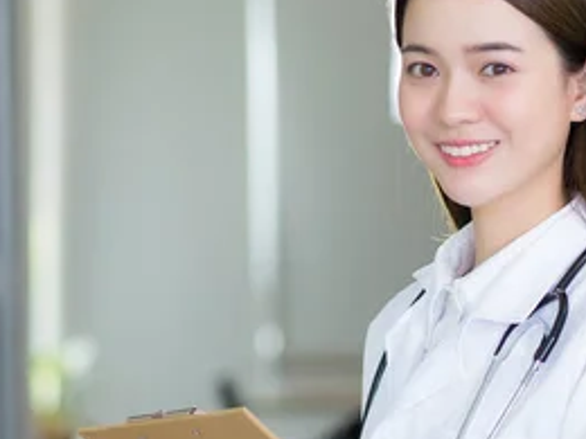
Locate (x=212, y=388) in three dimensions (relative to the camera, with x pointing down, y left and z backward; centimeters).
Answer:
(97, 46, -1129)

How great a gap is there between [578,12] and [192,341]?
971cm

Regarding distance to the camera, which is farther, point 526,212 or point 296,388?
point 296,388

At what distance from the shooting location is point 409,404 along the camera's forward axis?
1720 mm

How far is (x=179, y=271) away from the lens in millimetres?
11360

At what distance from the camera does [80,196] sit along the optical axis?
11.4m

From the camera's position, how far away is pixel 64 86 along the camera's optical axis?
1116cm

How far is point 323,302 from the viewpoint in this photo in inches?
440

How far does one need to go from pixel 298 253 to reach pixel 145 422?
9.64m

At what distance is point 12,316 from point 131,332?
5.60 metres

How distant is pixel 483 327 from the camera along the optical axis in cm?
172

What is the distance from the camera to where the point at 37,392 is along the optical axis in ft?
34.4

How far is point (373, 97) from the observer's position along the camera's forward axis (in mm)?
11251

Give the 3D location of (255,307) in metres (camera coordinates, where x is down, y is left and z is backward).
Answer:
(0.50, 0.21, -11.27)

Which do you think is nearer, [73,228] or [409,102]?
[409,102]

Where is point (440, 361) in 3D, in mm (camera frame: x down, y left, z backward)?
(124, -129, -1720)

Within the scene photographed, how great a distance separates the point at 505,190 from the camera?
1.71 m

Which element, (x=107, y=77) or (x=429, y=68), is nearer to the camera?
(x=429, y=68)

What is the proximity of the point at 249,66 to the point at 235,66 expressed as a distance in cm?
8

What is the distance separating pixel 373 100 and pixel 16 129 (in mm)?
2190

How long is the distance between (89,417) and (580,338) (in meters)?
10.1
